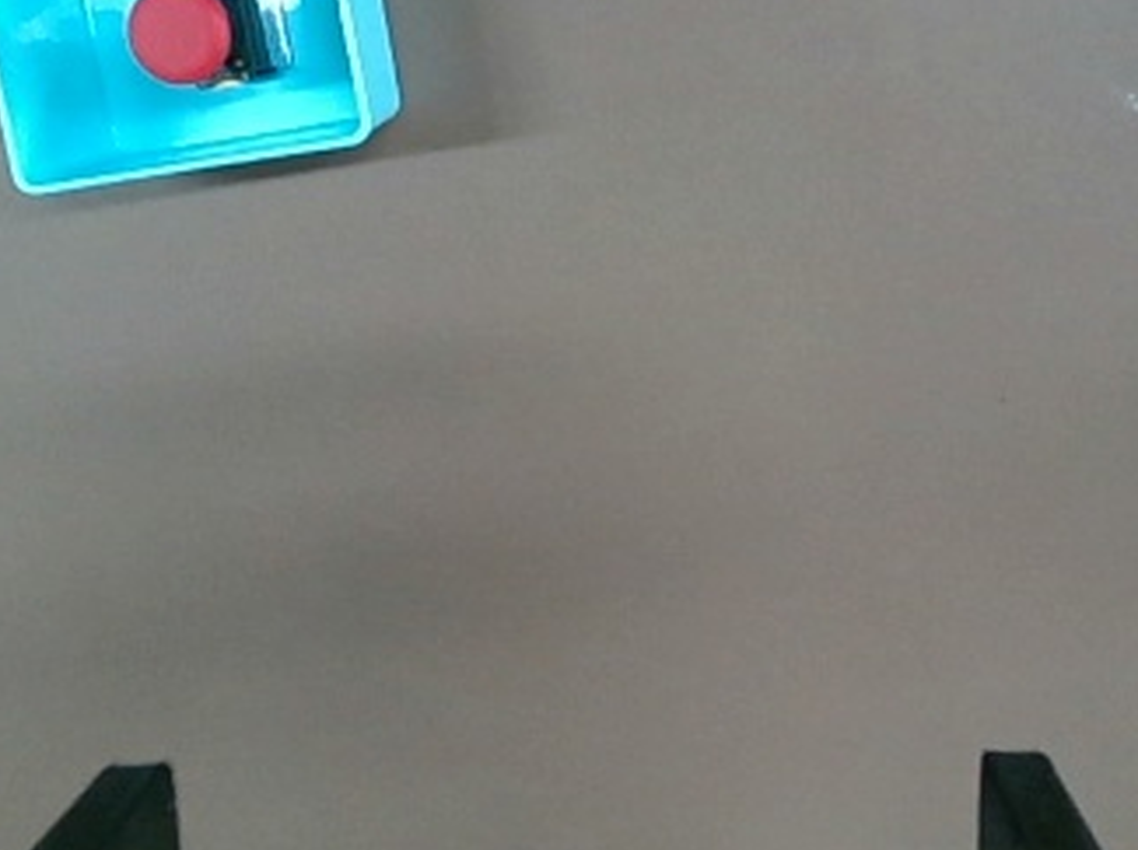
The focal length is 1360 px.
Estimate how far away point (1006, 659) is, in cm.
59.7
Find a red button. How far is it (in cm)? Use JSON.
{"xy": [183, 33], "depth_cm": 50.2}
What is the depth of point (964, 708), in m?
0.603
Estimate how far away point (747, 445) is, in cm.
59.1
